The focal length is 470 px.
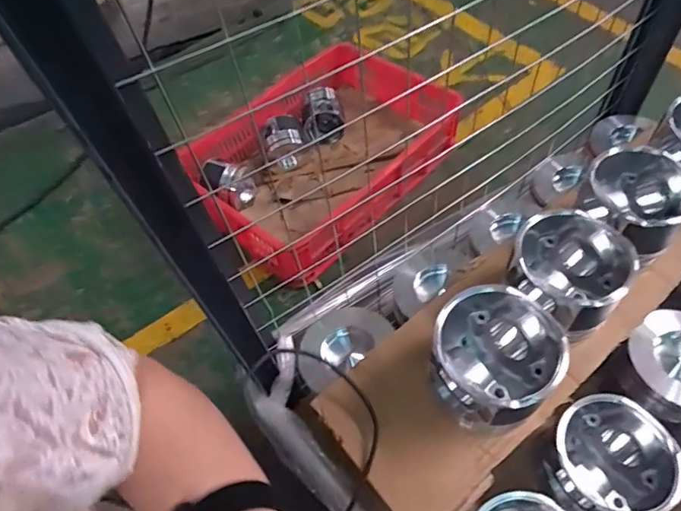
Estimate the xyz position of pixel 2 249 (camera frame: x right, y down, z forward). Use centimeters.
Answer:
(-81.9, -1.5, 119.8)

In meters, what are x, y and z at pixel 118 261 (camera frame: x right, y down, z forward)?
(-0.515, 0.014, 1.133)

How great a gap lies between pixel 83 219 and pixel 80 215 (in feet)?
0.07

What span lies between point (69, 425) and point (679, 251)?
0.63 meters

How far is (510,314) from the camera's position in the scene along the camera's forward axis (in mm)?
430

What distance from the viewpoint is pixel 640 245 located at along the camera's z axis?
19.02 inches

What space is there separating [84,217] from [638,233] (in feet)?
3.91

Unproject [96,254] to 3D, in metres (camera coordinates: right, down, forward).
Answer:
(-0.575, -0.002, 1.151)

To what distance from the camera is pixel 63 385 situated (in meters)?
0.22

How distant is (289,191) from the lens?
1.20 m

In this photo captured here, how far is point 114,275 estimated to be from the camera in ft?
3.75

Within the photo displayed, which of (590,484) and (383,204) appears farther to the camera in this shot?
(383,204)

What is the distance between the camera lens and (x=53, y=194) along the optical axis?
1.25m

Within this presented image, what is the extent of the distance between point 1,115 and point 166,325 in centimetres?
113.1

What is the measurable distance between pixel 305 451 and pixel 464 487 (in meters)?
0.17

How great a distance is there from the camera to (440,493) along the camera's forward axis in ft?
1.39

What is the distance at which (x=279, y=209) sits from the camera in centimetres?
120.3

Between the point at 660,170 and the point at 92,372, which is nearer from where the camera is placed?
the point at 92,372

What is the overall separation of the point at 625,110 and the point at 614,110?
0.02m

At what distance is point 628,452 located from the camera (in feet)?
1.51

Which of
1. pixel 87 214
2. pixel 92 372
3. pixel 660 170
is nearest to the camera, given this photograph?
pixel 92 372

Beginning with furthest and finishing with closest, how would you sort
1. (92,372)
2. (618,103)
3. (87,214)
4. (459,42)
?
(459,42)
(87,214)
(618,103)
(92,372)

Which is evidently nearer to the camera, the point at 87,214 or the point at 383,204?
the point at 383,204
